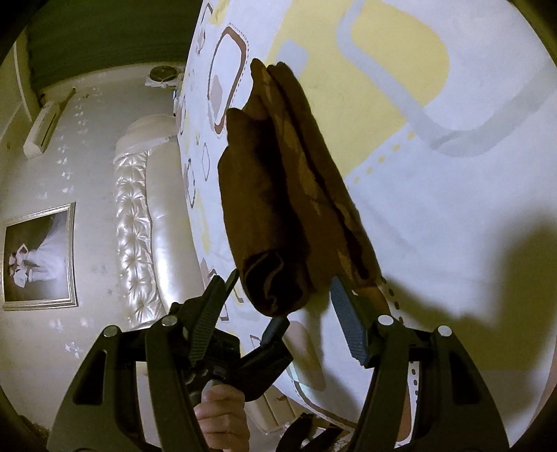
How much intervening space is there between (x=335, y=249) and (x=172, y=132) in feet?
5.397

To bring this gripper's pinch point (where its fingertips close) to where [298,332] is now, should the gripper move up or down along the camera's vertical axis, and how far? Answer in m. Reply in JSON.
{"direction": "down", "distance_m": 0.102}

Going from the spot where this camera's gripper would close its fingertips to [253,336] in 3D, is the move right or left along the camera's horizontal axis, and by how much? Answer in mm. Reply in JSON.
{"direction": "left", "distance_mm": 60}

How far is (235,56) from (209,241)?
601 mm

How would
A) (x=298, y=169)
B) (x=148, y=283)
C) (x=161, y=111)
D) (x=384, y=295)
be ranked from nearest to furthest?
(x=384, y=295) → (x=298, y=169) → (x=148, y=283) → (x=161, y=111)

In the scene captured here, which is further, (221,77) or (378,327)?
(221,77)

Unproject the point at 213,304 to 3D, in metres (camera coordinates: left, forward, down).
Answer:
(0.032, 0.097, 0.038)

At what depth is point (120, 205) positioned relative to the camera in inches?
46.42

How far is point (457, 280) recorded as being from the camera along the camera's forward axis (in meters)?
0.085

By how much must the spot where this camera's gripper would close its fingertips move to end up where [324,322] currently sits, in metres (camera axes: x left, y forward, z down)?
(-0.047, 0.076, 0.062)

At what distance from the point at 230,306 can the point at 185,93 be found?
4.103ft

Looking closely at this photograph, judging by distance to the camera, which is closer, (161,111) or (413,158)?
(413,158)

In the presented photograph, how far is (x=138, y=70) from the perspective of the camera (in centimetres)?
169.3

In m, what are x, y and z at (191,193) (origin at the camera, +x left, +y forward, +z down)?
(0.429, 1.004, -0.164)

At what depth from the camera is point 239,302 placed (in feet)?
1.702

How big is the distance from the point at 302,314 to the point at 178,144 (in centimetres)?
150.5

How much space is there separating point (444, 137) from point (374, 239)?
0.084 metres

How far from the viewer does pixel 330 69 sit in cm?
13.8

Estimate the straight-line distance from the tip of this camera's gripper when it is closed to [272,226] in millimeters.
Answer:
62

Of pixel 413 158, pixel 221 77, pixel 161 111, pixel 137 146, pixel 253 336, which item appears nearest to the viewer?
pixel 413 158

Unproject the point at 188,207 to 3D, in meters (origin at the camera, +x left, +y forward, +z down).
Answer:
(0.529, 1.192, -0.112)

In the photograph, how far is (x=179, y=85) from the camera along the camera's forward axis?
4.791 ft

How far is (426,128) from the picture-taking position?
3.49 inches

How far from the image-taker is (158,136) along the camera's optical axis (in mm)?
1336

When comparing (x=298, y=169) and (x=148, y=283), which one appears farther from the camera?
(x=148, y=283)

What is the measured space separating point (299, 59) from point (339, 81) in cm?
6.7

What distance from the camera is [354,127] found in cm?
13.7
